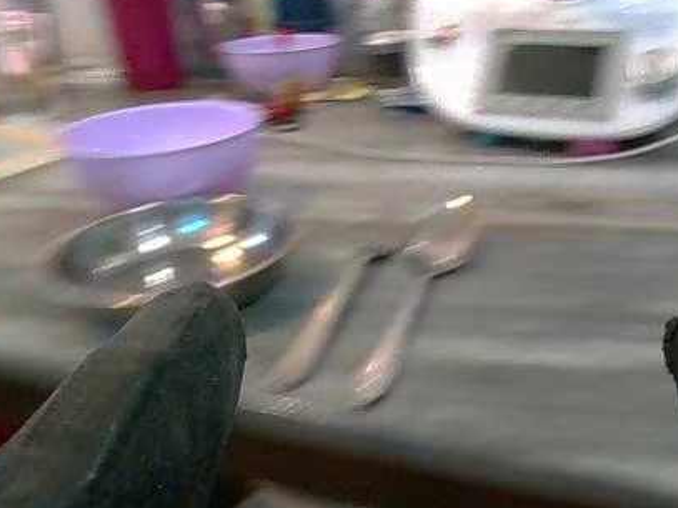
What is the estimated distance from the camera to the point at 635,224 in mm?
435

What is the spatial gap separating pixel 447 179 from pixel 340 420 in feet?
0.986

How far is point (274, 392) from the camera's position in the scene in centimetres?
30.4

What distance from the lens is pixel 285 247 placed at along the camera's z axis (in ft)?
1.218

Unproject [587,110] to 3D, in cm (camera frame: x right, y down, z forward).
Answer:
(21.0, -12.2, 55.9)

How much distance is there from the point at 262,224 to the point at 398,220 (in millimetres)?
98

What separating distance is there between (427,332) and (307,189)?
9.02 inches

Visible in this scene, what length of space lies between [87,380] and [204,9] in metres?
0.945

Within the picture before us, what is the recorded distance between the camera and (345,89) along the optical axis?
0.841 metres

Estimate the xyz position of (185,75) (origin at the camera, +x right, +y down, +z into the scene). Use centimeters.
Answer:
(-20.7, -24.3, 95.8)

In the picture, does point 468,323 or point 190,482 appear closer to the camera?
point 190,482

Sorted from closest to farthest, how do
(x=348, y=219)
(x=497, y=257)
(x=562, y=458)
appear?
(x=562, y=458)
(x=497, y=257)
(x=348, y=219)

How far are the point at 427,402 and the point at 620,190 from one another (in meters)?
0.292

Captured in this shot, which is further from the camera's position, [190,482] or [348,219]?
[348,219]

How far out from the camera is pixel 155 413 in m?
0.072

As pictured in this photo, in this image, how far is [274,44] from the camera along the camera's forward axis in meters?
0.882

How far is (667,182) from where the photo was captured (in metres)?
0.501

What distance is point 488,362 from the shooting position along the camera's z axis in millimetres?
309

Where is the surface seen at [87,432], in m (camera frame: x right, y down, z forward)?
(-0.024, 0.017, 0.065)

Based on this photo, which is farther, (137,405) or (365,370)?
(365,370)

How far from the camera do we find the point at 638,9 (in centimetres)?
56.9

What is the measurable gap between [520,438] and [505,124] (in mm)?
382

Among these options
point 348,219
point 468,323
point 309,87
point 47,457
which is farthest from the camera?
point 309,87
